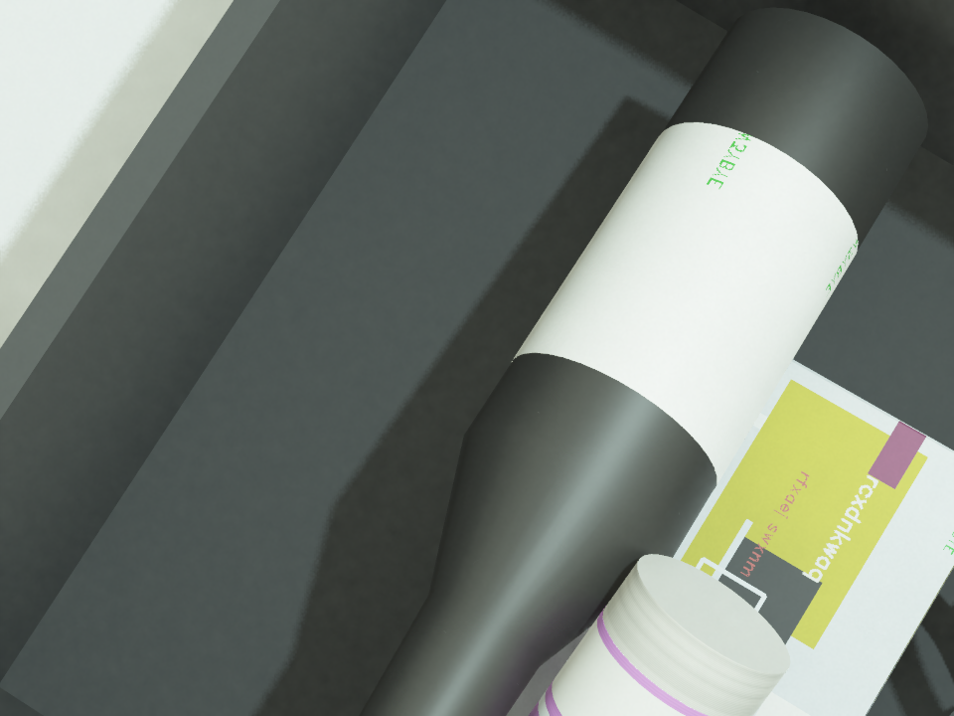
Query: Identify the one closer to the camera: the spot at (247, 493) or the spot at (530, 626). Use a full sentence.
Result: Comparing the spot at (247, 493) with the spot at (530, 626), the nearer to the camera is the spot at (530, 626).
Query: The spot at (891, 128) closer than 40 in to the lens?
Result: yes
Query: How far off is the spot at (633, 152) from whoever took this picture? Measure in inches. Use a full sentence.
Result: Measured from the camera, the spot at (633, 152) is 26.5 in away.
Query: distance camera the spot at (285, 278)
Measure in inches. Use a full sentence.
Result: The distance from the camera to the spot at (285, 278) is 26.3 in.
Query: From the camera's point of view, is the spot at (610, 255) more than 40 in away?
Result: no
Query: camera to the spot at (559, 270) distance pls
Measure in inches. Use a full sentence.
Result: Along the camera's viewing axis, the spot at (559, 270) is 26.3 in out.
Query: From the spot at (530, 626), how far is the spot at (247, 493)? Measure in inches. Use a full sentence.
Result: distance from the spot at (530, 626) to the spot at (247, 493) is roughly 6.1 in
Query: Estimate the true distance between the spot at (891, 128) and the spot at (559, 270). Measure in inches. Use a full sentence.
Result: The real-world distance between the spot at (891, 128) and the spot at (559, 270) is approximately 5.1 in.
